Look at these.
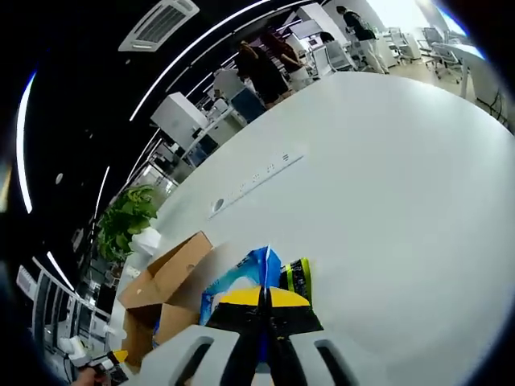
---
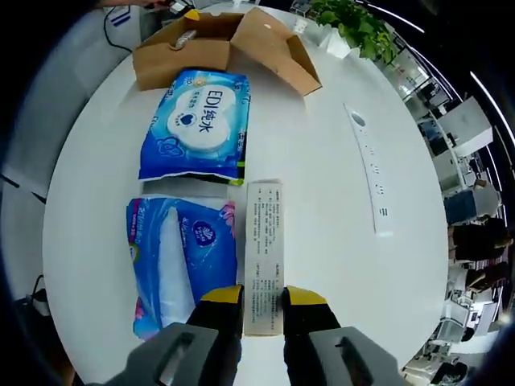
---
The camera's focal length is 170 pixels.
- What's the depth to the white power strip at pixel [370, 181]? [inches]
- 10.2 inches from the camera.
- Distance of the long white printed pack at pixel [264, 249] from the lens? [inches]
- 4.6 inches.
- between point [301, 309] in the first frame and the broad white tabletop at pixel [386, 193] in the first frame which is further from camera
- The broad white tabletop at pixel [386, 193] in the first frame is deeper.
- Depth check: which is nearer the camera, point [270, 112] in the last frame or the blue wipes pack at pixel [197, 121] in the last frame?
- The blue wipes pack at pixel [197, 121] in the last frame is nearer the lens.
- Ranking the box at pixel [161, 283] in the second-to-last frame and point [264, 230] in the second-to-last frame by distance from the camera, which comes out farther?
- Point [264, 230] in the second-to-last frame is the farther one.
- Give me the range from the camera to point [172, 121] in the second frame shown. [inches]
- Approximately 5.9 inches.
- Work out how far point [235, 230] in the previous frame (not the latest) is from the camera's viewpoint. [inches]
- Estimated at 13.0 inches.
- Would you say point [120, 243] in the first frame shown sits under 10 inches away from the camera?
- No.
